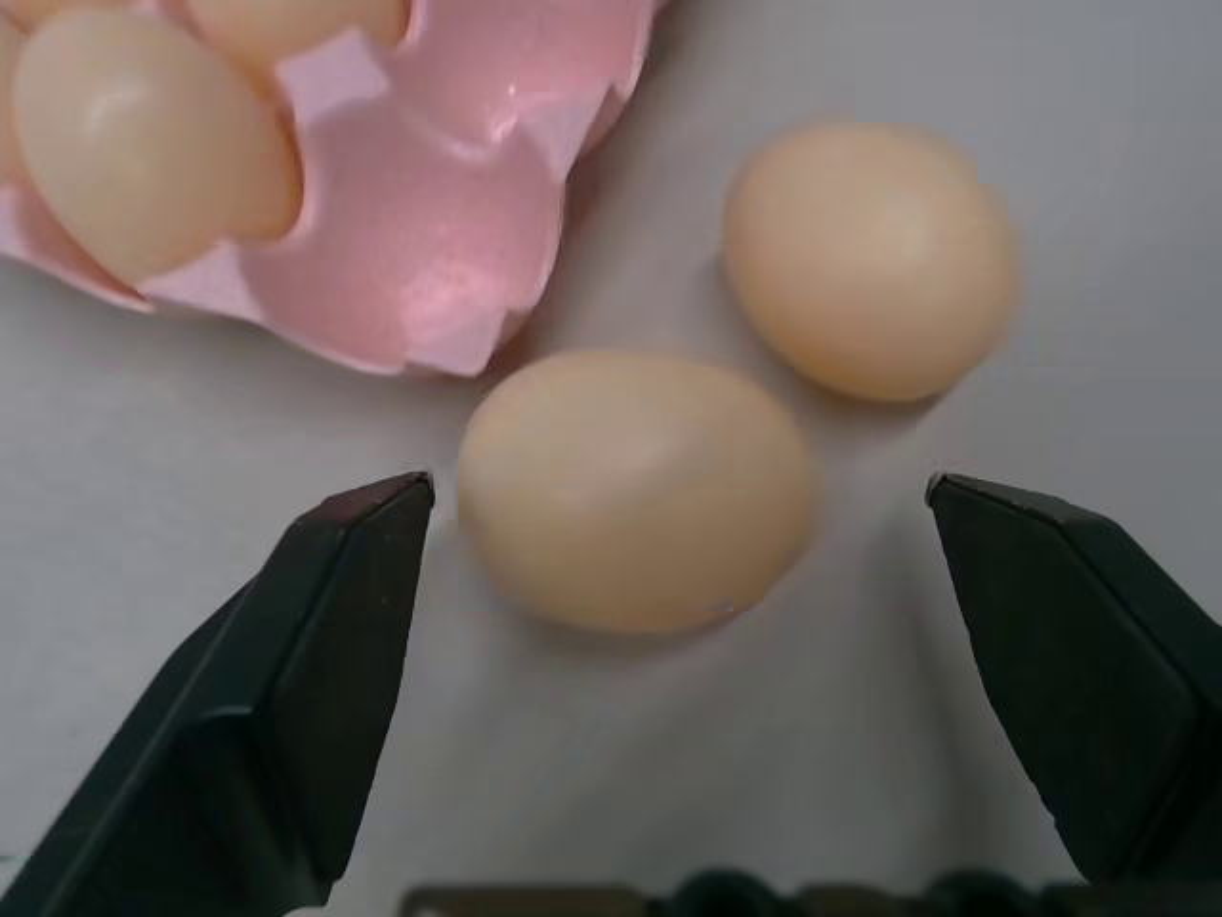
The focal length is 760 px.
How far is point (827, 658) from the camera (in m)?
0.10
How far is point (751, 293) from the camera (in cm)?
11.1
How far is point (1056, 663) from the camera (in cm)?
7.5
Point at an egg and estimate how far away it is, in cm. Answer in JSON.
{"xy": [638, 488], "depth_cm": 8.5}
